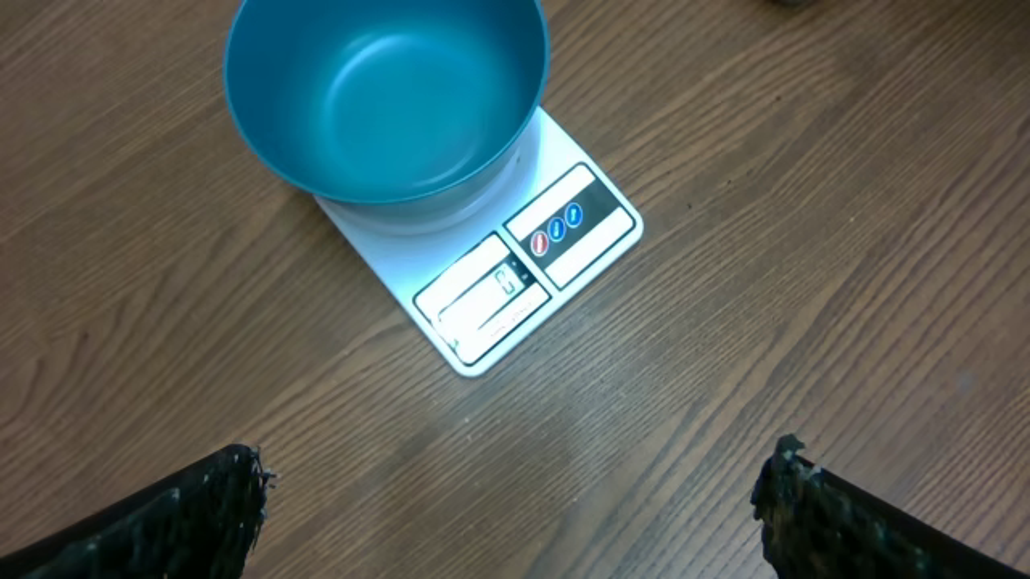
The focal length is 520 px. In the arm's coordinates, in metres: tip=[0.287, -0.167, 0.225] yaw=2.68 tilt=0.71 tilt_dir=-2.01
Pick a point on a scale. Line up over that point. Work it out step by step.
Scale: at (485, 254)
Going straight down, the gripper lands at: (520, 441)
Gap right in the picture: about -0.023 m
Gap up in the picture: about 0.114 m
Picture right, in the arm's axes = (cos(yaw), sin(yaw)) = (cos(2.68), sin(2.68)) = (-0.895, 0.445)
Picture up, in the arm's axes = (-sin(yaw), cos(yaw)) = (-0.445, -0.895)
Move = gap right * picture right + gap up * picture up = -0.023 * (-0.895, 0.445) + 0.114 * (-0.445, -0.895) = (-0.030, -0.112) m
New position = tip + move = (0.287, -0.167) + (-0.030, -0.112) = (0.257, -0.279) m
Length of the move = sqrt((-0.030)^2 + (-0.112)^2) = 0.116 m
Lined up to begin with (within 0.02 m)? 0.116 >= 0.02, so no
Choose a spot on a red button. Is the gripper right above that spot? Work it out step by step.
Red button: at (538, 242)
Going straight down, the gripper lands at: (520, 441)
Gap right in the picture: about 0.011 m
Gap up in the picture: about 0.123 m
Picture right, in the arm's axes = (cos(yaw), sin(yaw)) = (cos(2.68), sin(2.68)) = (-0.895, 0.445)
Picture up, in the arm's axes = (-sin(yaw), cos(yaw)) = (-0.445, -0.895)
Move = gap right * picture right + gap up * picture up = 0.011 * (-0.895, 0.445) + 0.123 * (-0.445, -0.895) = (-0.065, -0.105) m
New position = tip + move = (0.287, -0.167) + (-0.065, -0.105) = (0.222, -0.272) m
Length of the move = sqrt((-0.065)^2 + (-0.105)^2) = 0.123 m
Lined up (within 0.02 m)? 0.123 >= 0.02, so no
